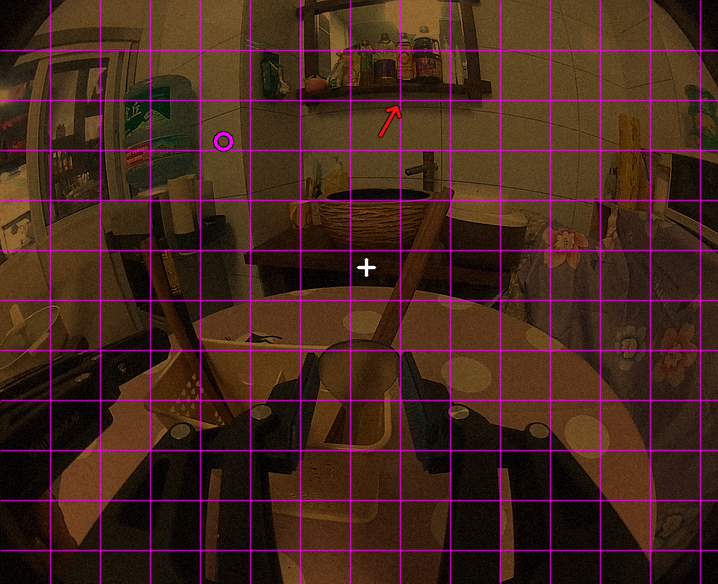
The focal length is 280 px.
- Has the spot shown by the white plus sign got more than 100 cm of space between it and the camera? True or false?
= false
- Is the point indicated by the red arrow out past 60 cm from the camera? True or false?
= true
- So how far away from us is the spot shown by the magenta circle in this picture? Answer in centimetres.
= 74.0
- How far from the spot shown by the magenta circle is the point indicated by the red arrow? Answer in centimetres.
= 65.5
